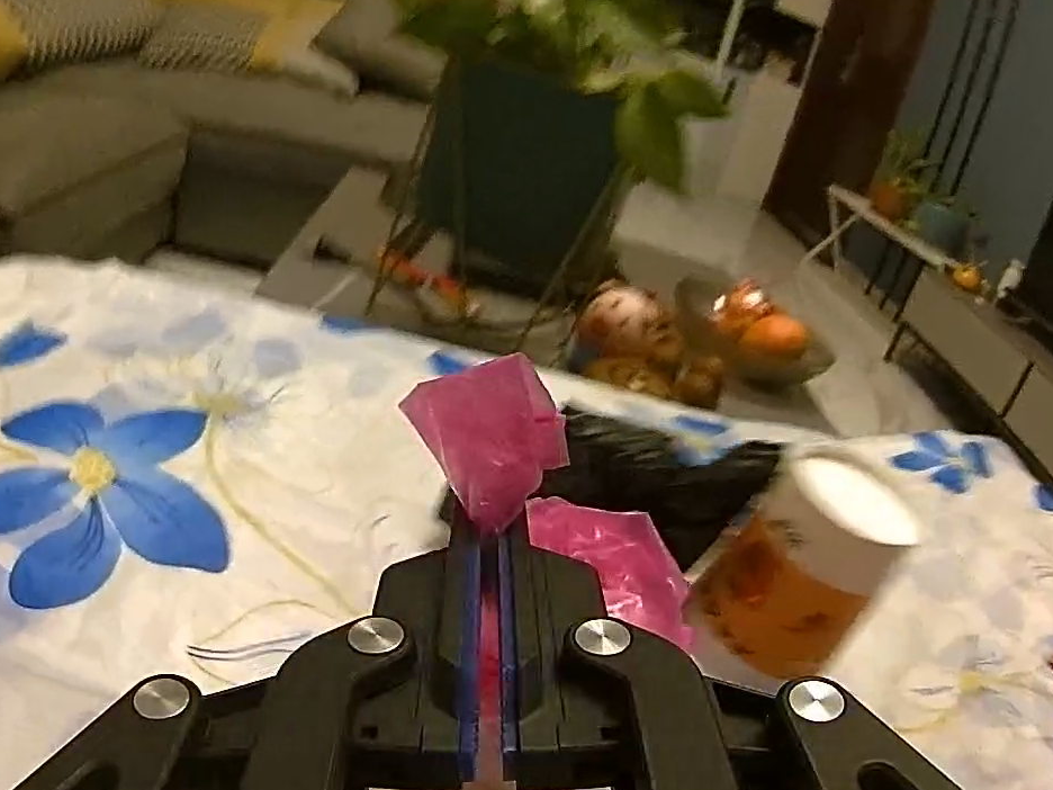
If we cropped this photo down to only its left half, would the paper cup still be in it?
no
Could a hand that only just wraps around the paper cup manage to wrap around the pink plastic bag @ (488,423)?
yes
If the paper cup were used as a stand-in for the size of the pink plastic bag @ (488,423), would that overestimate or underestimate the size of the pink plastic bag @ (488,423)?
overestimate
